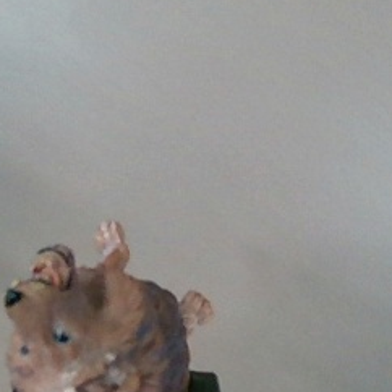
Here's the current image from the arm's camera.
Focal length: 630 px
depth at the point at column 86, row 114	34.8 centimetres
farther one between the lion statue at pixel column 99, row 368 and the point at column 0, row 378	the point at column 0, row 378
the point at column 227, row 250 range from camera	35.1 centimetres
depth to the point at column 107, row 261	13.8 centimetres
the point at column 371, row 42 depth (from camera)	33.8 centimetres
